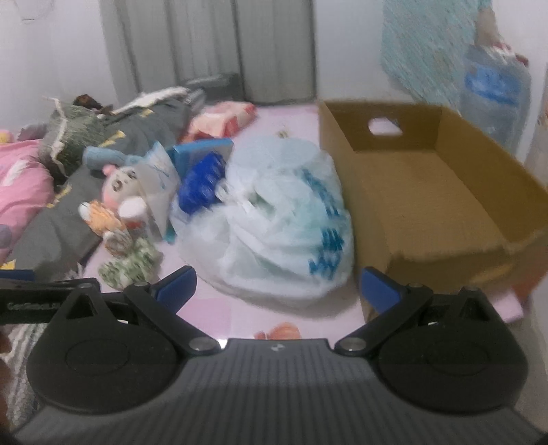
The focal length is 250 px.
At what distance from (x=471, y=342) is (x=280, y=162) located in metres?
0.274

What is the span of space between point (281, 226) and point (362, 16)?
2.268 meters

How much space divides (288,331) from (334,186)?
167 millimetres

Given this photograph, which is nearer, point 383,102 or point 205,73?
point 383,102

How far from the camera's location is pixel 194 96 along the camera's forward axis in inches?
31.37

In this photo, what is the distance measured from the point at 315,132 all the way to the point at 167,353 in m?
0.637

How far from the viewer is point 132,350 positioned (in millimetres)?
50

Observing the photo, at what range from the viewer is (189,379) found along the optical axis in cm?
4.5

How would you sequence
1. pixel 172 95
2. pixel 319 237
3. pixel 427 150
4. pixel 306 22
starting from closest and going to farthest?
pixel 319 237
pixel 427 150
pixel 172 95
pixel 306 22

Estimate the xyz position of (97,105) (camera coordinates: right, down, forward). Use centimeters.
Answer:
(-204.4, -116.6, 212.9)

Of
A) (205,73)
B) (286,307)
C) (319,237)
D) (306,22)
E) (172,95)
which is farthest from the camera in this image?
(205,73)

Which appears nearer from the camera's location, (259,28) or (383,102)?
(383,102)

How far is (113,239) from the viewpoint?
297 millimetres

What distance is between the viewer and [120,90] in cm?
218.8

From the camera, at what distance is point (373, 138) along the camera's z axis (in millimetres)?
502

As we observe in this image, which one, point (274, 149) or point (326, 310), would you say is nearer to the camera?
point (326, 310)

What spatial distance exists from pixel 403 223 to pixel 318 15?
2181mm

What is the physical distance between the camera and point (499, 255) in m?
0.172

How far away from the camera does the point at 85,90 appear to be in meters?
2.038

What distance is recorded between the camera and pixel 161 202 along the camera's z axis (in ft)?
1.129

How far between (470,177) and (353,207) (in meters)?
0.313

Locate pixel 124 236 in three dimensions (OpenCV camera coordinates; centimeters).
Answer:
(-21.7, 3.6, 30.6)

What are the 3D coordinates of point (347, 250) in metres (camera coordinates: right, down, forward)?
(0.061, 0.038, 0.231)
